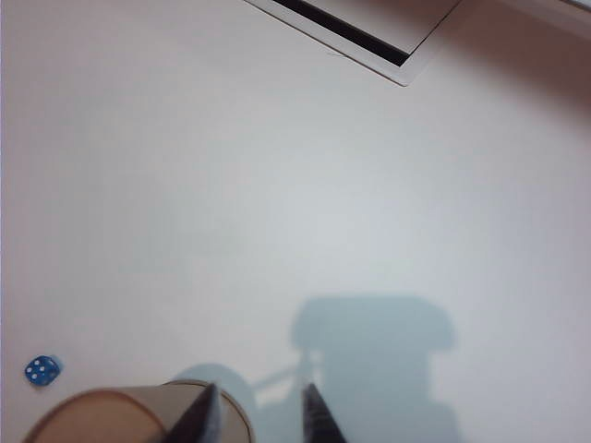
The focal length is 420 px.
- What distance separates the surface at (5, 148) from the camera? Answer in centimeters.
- Roughly 30.0 centimeters.
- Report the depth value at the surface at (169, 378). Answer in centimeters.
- 22.7 centimeters, roughly.
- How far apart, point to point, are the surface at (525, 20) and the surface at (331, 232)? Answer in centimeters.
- Roughly 23.5 centimeters in a straight line.
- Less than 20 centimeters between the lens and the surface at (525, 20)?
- no
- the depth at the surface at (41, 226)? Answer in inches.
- The surface at (41, 226) sits about 10.7 inches away.
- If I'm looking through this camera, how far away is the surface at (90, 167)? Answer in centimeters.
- 29.0 centimeters, roughly.
